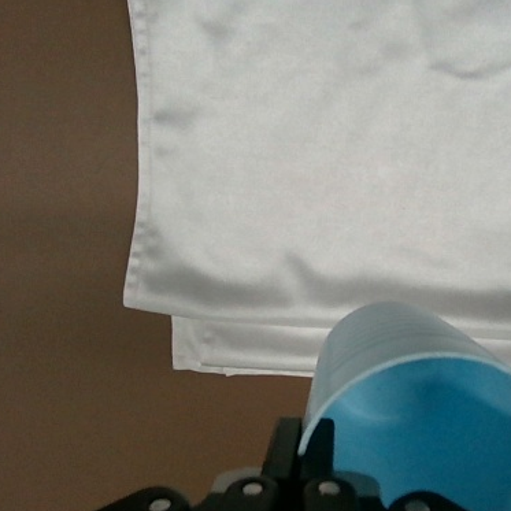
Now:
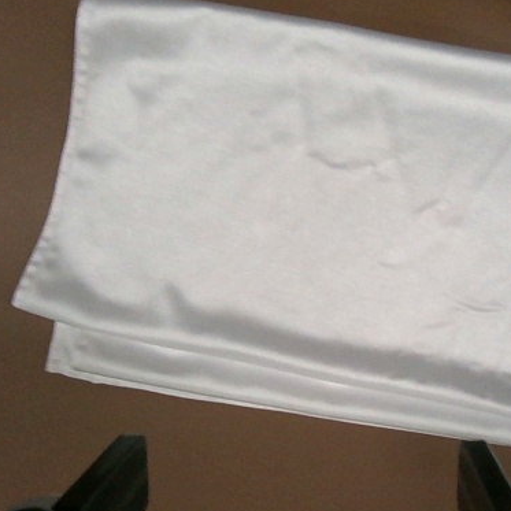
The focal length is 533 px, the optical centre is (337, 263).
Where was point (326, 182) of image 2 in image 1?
[459, 99]
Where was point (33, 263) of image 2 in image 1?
[134, 255]
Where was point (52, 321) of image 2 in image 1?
[168, 315]
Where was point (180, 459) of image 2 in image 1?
hidden
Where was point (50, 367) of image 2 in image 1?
[176, 365]
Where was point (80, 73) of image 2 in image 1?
[136, 16]
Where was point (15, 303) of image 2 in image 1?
[126, 303]
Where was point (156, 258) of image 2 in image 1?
[269, 225]
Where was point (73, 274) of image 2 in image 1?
[180, 260]
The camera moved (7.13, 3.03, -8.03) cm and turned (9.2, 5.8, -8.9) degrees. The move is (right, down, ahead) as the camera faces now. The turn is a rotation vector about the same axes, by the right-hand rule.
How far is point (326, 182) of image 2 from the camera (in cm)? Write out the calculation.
Match in image 1: (459, 99)
Lens distortion: small
Corrected for the turn = (459, 99) rotated by (-9.2, -5.8, 8.9) degrees = (417, 206)
Parallax in x = 417 − 326 = 91 px
Pixels from centre = 417 − 337 = 80 px
Depth = (focal length × move right − pixels from centre × move ahead) ÷ parallax = (533 × 7.13 − 80 × (-8.03)) ÷ 91 = (3800.29 − (-642.4)) ÷ 91 = 4442.69 ÷ 91 = 48.8 cm
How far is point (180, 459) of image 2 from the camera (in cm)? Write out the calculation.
Match in image 1: hidden, so can't triangulate
Depth by eye ≈ 47.9 cm
